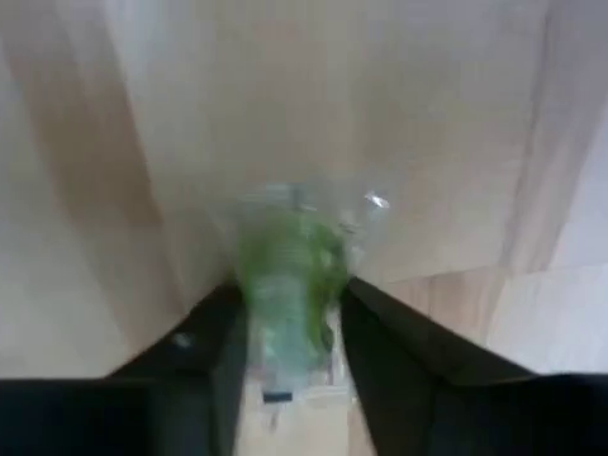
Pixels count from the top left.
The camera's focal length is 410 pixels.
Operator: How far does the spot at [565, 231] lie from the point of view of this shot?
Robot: 0.116 m
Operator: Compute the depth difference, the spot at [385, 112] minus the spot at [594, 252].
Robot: -0.035 m
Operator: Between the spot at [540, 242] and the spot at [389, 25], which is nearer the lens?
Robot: the spot at [389, 25]
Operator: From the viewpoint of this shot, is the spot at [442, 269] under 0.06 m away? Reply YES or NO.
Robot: NO
